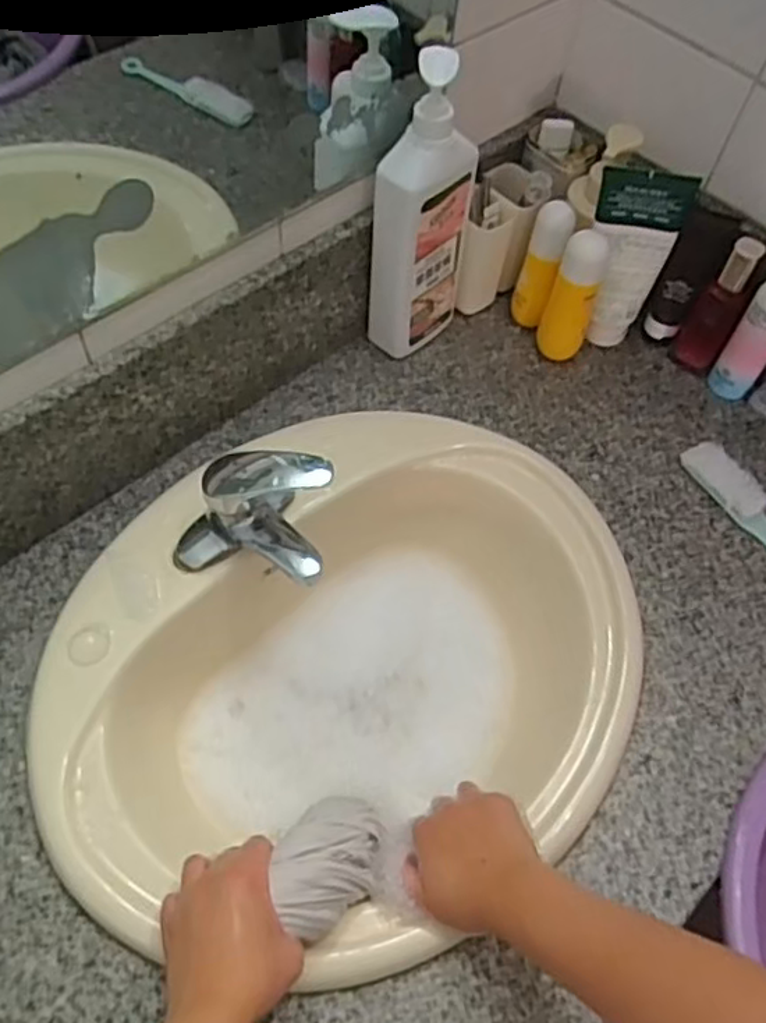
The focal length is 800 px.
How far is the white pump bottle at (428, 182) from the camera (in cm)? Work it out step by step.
Endpoints: (446, 45), (395, 359)
Real size ≈ 30.6 cm
Size in the image = √((446 − 395)² + (359 − 45)²) = 318 px
Distance = focal length × real size / size in the image = 800 × 30.6 / 318 = 77.0 cm
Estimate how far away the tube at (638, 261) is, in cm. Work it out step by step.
Endpoints: (649, 169), (614, 347)
Real size ≈ 18.9 cm
Size in the image = √((649 − 614)² + (347 − 169)²) = 181 px
Distance = focal length × real size / size in the image = 800 × 18.9 / 181 = 83.5 cm
